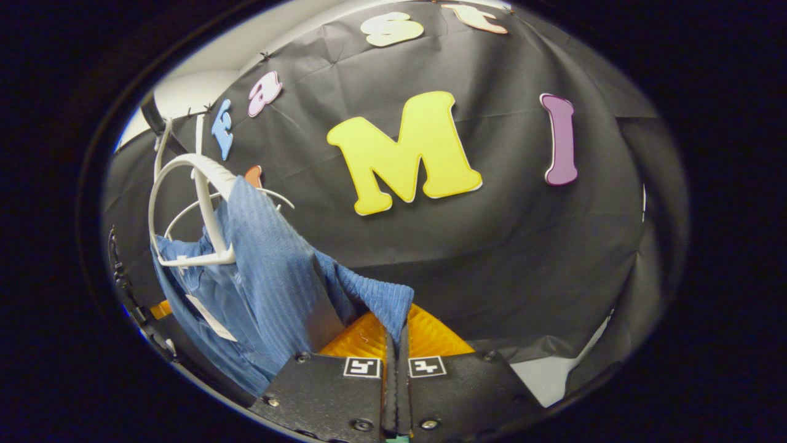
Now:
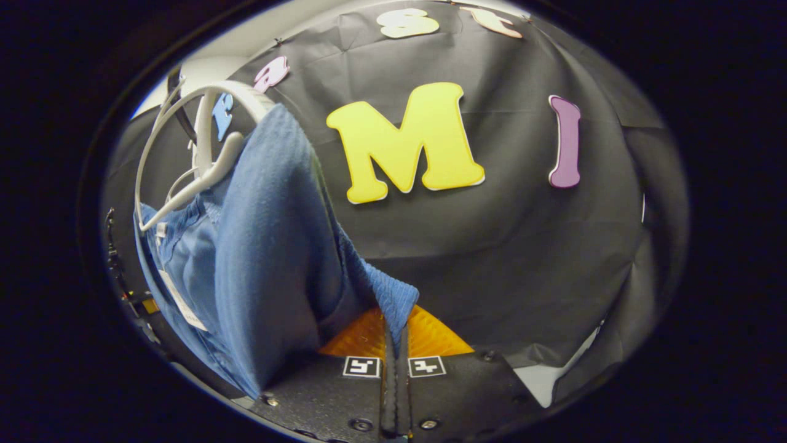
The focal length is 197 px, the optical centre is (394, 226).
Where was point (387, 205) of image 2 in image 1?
[393, 214]
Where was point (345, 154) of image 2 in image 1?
[348, 170]
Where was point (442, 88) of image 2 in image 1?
[434, 98]
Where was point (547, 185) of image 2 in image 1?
[544, 184]
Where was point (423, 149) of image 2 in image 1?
[421, 160]
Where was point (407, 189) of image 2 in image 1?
[410, 199]
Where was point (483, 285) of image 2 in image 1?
[489, 282]
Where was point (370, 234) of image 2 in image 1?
[379, 242]
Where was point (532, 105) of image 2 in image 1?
[523, 106]
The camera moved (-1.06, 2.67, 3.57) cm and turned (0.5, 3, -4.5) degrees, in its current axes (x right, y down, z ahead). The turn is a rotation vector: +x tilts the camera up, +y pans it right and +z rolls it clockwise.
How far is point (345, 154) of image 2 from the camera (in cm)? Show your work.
Same point in image 1: (348, 170)
Lens distortion: too large to triangulate
Depth by eye ≈ 45.3 cm
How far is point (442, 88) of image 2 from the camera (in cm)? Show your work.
Same point in image 1: (434, 98)
Lens distortion: too large to triangulate
Depth by eye ≈ 35.1 cm
